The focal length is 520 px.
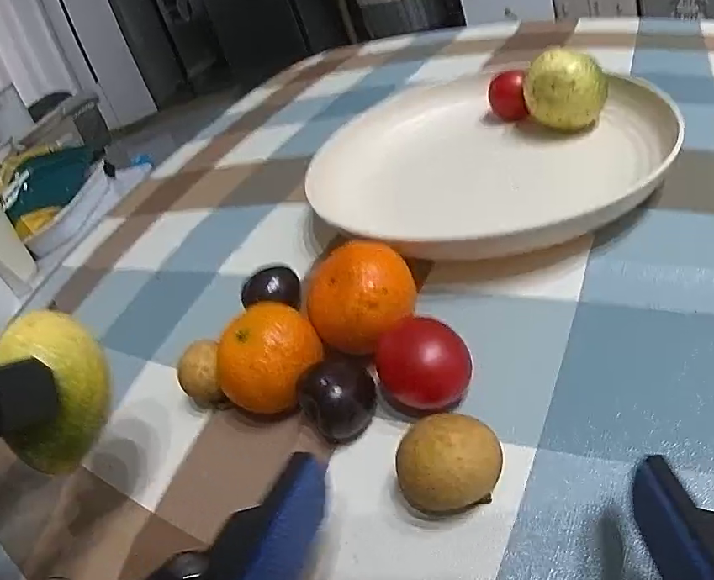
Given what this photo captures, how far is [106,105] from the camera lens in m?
3.143

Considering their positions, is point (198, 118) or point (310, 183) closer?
point (310, 183)

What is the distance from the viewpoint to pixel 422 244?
0.632 ft

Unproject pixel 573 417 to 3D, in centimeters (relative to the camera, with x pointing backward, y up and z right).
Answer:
(-14.4, -3.9, 6.5)

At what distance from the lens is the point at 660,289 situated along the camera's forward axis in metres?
0.167

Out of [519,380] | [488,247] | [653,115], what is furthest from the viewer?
[653,115]

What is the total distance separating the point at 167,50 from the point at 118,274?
2.831 metres

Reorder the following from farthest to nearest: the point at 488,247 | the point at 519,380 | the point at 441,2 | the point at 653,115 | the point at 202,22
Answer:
1. the point at 202,22
2. the point at 441,2
3. the point at 653,115
4. the point at 488,247
5. the point at 519,380

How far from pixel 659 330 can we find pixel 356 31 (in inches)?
88.59

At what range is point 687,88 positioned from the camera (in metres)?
0.283

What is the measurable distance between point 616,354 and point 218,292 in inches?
7.91

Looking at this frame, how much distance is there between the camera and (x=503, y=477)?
0.456 ft

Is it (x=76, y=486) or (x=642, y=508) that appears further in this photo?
(x=76, y=486)

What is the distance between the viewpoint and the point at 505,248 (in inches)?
7.30

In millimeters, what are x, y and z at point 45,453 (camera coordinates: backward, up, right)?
(-137, -47, -102)

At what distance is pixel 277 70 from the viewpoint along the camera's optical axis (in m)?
2.274

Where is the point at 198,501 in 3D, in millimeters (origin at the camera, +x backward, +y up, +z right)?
(-174, -75, -62)

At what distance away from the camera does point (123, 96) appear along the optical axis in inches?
119.51

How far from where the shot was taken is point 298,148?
1.290ft

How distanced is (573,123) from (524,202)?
0.215 feet

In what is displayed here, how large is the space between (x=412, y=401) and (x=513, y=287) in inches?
2.74

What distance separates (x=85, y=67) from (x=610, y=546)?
3830 millimetres
